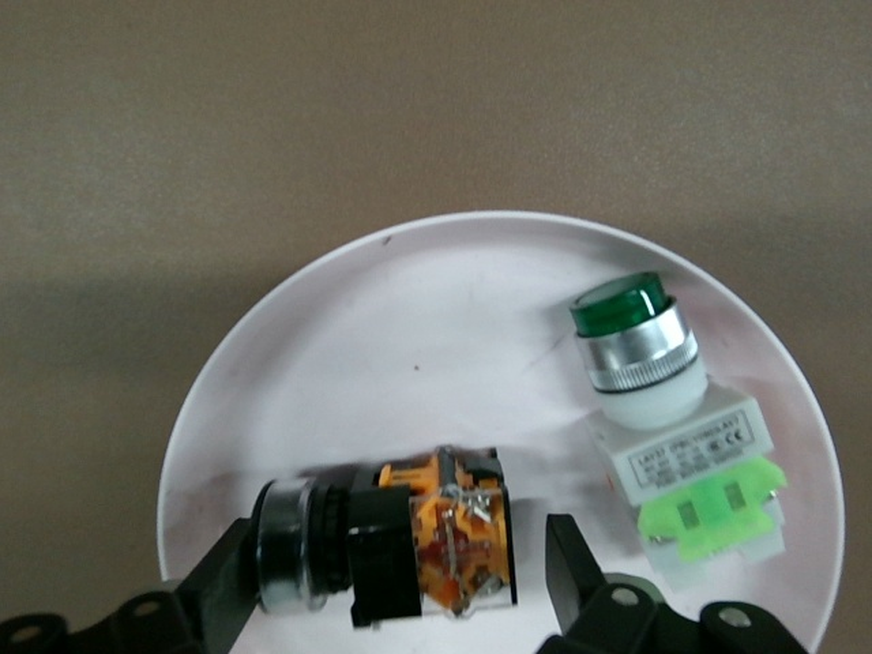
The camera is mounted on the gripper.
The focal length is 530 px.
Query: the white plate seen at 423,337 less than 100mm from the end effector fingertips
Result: yes
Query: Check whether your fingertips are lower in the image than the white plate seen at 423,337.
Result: yes
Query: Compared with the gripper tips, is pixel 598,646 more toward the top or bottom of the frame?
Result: bottom
